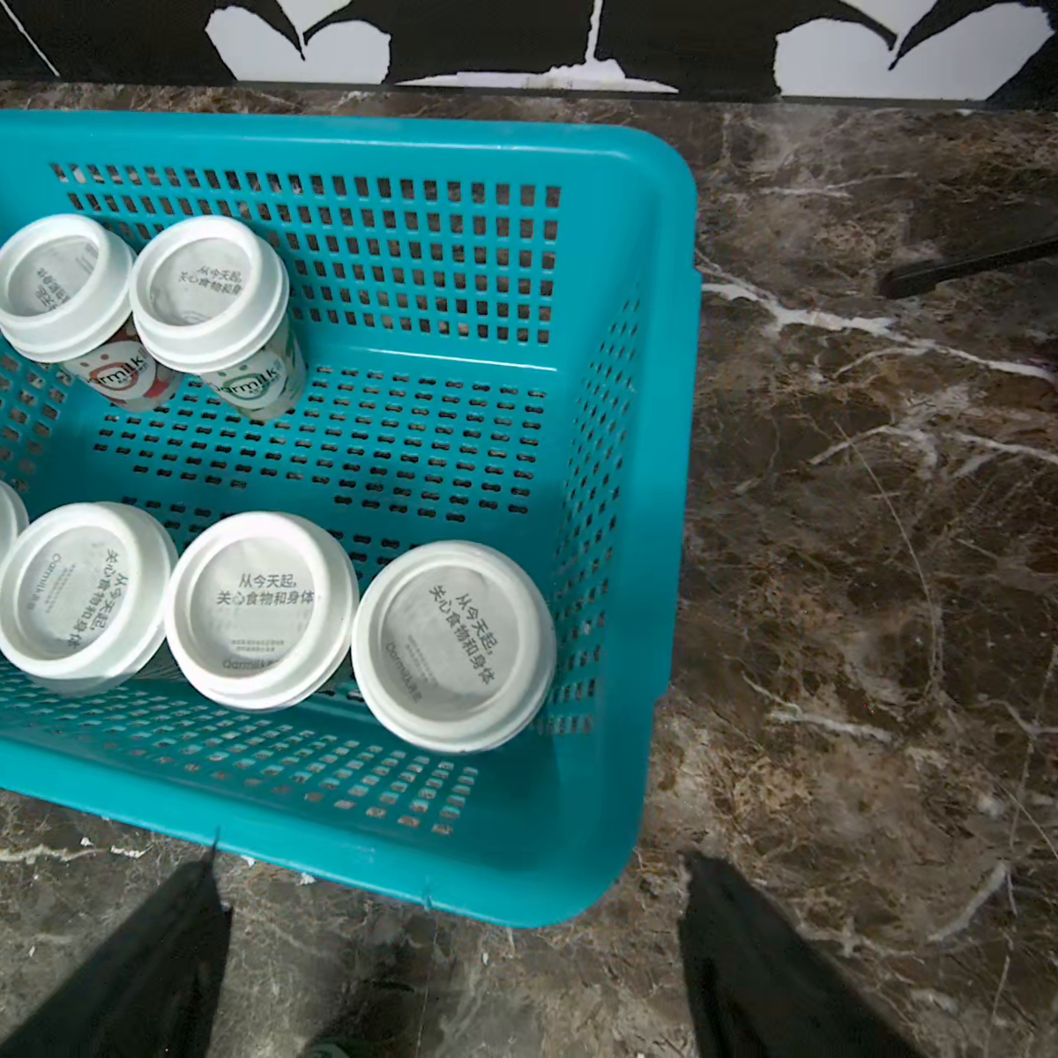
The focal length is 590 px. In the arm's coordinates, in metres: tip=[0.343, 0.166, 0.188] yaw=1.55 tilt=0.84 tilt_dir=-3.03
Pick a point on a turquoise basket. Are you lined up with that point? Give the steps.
Turquoise basket: pixel (321, 137)
Spot straight below the gripper: (490, 842)
Gap right in the picture ≈ -0.064 m
Gap up in the picture ≈ 0.255 m
Picture right, in the arm's axes = (cos(yaw), sin(yaw)) = (cos(1.55), sin(1.55)) = (0.021, 1.000)
Picture up, in the arm's axes = (-sin(yaw), cos(yaw)) = (-1.000, 0.021)
Move = gap right · picture right + gap up · picture up = -0.064 · (0.021, 1.000) + 0.255 · (-1.000, 0.021) = (-0.256, -0.059) m
Target = tip + move = (0.343, 0.166) + (-0.256, -0.059) = (0.087, 0.107) m
Distance to move = √((-0.256)² + (-0.059)²) = 0.263 m
Lined up (within 0.02 m)? 0.263 ≥ 0.02, so no
